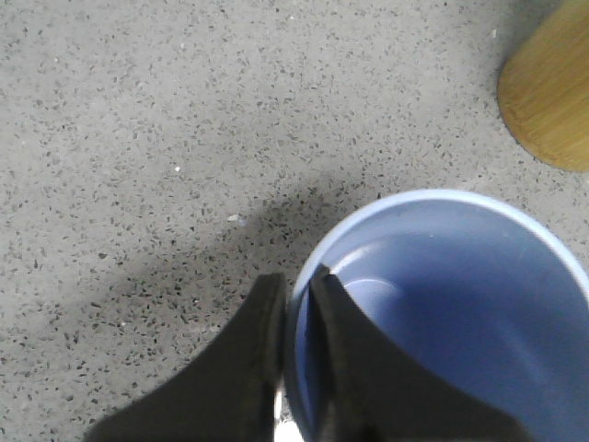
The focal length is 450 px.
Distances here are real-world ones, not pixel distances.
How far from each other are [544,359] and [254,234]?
0.127 meters

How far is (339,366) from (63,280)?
16.5 cm

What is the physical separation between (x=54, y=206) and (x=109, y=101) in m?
0.057

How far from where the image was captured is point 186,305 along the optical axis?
204mm

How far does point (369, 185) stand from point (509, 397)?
4.48 inches

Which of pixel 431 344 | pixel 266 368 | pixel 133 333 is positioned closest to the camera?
pixel 266 368

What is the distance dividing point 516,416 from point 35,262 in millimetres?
196

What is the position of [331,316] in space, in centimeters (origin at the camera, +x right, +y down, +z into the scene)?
(0.8, 2.4, 9.6)

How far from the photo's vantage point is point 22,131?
0.706ft

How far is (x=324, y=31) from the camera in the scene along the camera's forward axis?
0.246 metres

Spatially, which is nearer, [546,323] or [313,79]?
[546,323]

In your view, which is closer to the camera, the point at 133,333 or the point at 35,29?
the point at 133,333

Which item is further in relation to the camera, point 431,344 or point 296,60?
point 296,60

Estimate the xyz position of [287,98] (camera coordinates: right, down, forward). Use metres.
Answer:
(-0.004, -0.053, 0.234)

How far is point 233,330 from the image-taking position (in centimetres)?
9.0

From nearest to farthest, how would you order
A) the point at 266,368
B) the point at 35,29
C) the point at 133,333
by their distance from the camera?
the point at 266,368
the point at 133,333
the point at 35,29

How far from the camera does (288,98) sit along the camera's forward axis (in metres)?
0.235

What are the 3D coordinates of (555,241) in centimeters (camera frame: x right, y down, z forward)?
(7.5, 1.2, 13.2)

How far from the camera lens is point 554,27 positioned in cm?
20.2

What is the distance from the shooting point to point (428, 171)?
232 millimetres

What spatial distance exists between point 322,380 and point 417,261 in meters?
0.086

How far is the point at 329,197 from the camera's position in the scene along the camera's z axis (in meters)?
0.224

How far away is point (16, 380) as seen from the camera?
18.9cm
